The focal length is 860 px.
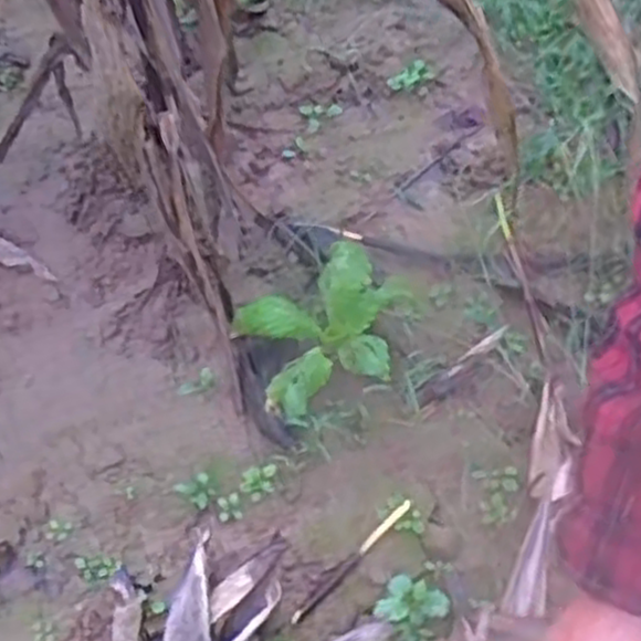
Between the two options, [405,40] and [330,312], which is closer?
[330,312]

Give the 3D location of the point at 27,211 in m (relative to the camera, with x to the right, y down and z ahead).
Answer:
(-0.528, -0.196, 1.540)

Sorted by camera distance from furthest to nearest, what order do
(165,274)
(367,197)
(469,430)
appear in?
(367,197), (165,274), (469,430)

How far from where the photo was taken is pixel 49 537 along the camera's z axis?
4.014 feet

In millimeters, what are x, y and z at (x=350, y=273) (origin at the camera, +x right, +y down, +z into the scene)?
(50, -77, 1405)

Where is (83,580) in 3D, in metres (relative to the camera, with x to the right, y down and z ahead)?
(-0.327, 0.359, 1.175)

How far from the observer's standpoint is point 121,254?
1.469 metres

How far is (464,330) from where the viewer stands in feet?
4.520

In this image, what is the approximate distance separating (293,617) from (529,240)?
746 millimetres

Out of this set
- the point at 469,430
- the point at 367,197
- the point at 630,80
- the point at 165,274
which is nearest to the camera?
the point at 630,80

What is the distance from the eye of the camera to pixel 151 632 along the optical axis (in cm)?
115.2

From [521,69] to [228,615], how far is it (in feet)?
3.778

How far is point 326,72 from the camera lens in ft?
5.671

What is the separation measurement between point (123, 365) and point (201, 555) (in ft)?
1.416

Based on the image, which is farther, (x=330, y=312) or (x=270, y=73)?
(x=270, y=73)

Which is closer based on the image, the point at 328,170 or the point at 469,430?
the point at 469,430

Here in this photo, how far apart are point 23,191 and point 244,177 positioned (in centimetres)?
40.4

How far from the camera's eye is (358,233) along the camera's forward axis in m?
1.527

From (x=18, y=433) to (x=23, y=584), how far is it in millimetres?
246

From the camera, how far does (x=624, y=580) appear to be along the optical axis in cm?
36.7

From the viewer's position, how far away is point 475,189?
1563 mm

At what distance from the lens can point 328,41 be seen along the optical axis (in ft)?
5.771

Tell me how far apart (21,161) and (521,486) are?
3.506 ft
